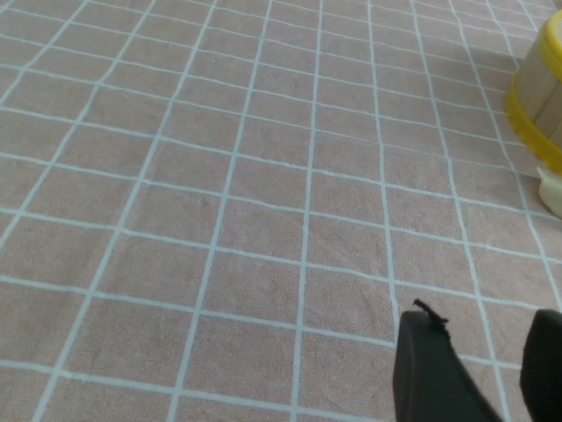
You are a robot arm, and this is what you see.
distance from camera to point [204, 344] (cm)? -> ~23.1 centimeters
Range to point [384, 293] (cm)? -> ~27.6 centimeters
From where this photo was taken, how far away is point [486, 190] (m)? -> ~0.367 meters
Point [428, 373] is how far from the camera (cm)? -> ~9.1 centimeters
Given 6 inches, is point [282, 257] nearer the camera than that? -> nope
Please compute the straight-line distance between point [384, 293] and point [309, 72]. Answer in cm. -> ~22.1 centimeters
